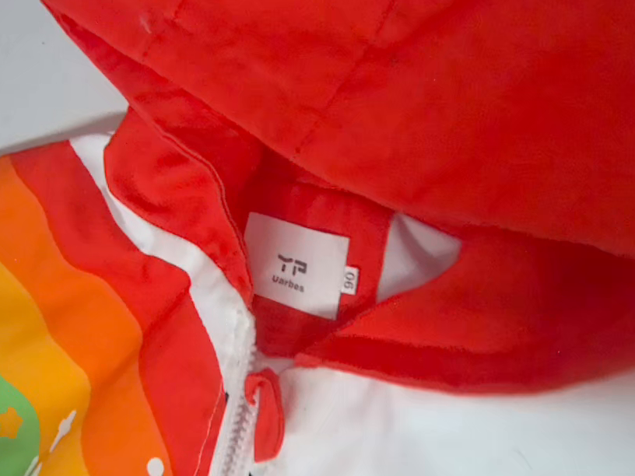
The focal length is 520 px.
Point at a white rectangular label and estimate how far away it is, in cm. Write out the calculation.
Location: (299, 257)
Endpoints: (282, 303), (303, 227)
Size in the image = √((303 − 282)² + (303 − 227)²) = 79 px
Physical size ≈ 2.9 cm
Distance from the camera = focal length × physical size ÷ size in the image = 520 × 2.9 ÷ 79 = 19.1 cm
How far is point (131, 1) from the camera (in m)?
0.206
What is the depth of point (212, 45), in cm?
20.1
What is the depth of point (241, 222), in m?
0.209
